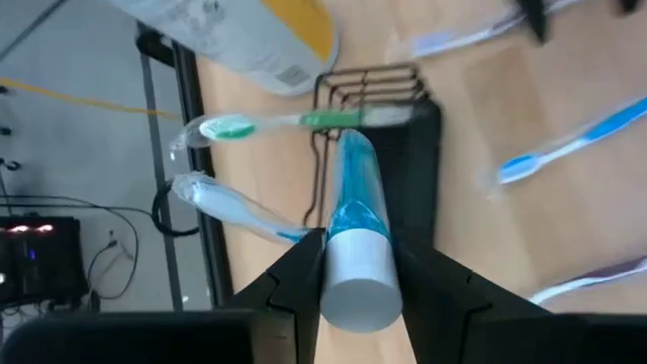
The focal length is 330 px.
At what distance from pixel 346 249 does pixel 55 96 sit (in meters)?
2.88

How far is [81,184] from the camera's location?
2004 millimetres

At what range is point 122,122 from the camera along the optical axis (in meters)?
1.86

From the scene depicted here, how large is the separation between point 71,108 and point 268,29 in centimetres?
250.7

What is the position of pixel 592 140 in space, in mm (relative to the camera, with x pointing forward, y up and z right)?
(237, 33, 195)

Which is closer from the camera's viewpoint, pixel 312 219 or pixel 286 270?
pixel 286 270

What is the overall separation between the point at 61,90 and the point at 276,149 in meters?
2.59

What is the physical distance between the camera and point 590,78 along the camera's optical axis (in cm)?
24.4

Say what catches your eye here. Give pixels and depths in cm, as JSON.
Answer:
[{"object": "blue toothbrush", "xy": [576, 147], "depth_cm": 24.2}]

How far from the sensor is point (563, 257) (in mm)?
241

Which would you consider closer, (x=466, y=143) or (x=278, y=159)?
(x=466, y=143)

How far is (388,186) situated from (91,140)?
2282mm

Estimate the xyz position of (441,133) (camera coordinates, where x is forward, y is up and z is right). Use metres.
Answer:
(0.285, 0.045, 0.100)

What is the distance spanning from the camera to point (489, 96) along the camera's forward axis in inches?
10.78

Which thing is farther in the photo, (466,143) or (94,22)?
(94,22)

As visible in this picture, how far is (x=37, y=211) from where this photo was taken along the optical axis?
2207mm

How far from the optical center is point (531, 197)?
0.25m

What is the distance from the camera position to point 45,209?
216.3cm
